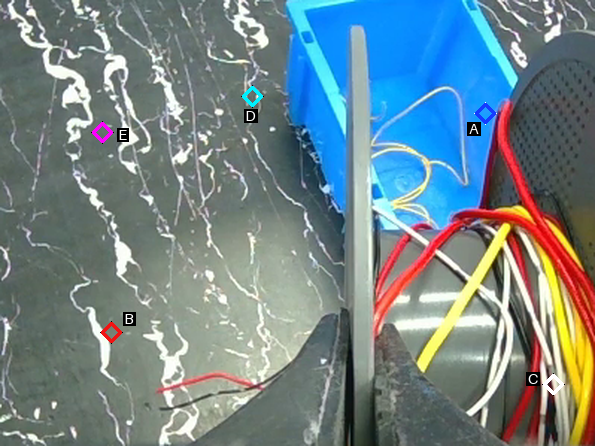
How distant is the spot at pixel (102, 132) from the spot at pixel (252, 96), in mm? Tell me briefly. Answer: Close to 132mm.
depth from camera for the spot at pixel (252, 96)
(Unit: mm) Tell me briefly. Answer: The spot at pixel (252, 96) sits about 594mm away.
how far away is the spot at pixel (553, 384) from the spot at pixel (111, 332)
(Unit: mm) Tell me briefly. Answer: ~398mm
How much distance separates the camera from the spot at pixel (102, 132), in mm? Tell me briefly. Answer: The depth is 566mm.
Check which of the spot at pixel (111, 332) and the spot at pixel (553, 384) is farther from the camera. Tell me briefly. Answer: Probably the spot at pixel (111, 332).
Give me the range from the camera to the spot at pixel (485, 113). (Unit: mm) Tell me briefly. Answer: Approximately 528mm.
